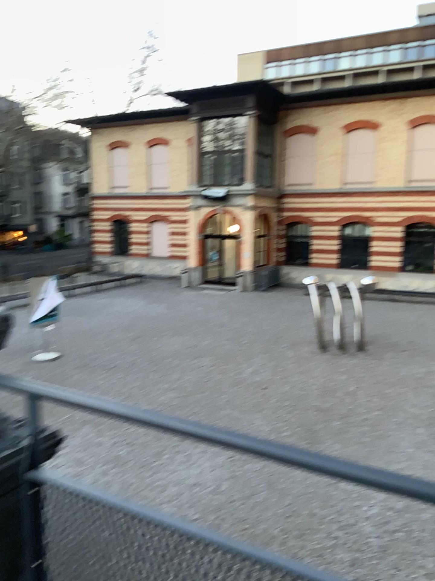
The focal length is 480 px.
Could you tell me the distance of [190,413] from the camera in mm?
964

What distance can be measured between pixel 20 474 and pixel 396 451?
3.32 ft

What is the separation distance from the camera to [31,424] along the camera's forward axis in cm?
138

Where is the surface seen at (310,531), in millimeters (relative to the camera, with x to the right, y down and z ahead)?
(167, 439, 852)

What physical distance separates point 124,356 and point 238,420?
463 mm

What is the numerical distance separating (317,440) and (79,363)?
0.67 m

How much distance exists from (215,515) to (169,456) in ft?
0.49

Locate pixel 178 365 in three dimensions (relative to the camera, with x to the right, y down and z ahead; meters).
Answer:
(-0.09, 0.20, 1.19)

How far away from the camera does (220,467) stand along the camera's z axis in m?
0.96

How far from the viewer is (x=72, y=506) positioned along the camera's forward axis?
108 centimetres

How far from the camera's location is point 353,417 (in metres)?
0.90

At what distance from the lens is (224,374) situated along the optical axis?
1136mm

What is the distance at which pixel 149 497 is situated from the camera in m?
1.05

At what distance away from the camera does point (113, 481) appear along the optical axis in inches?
43.9

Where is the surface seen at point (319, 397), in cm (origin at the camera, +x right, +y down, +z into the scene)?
(21, 23, 99)

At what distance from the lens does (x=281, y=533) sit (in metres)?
0.89

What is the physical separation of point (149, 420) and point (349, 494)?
0.40m
